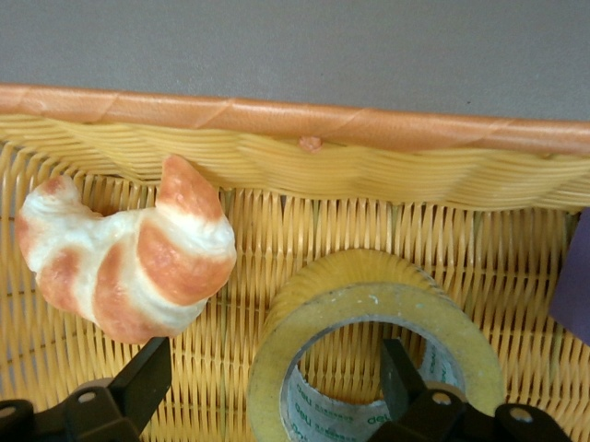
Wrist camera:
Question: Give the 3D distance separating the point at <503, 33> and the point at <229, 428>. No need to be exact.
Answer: 26cm

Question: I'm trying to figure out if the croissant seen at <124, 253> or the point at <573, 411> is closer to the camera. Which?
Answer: The croissant seen at <124, 253>

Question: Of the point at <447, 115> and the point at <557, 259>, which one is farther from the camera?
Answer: The point at <557, 259>

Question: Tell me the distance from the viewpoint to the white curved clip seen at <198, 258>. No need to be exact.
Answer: Not visible

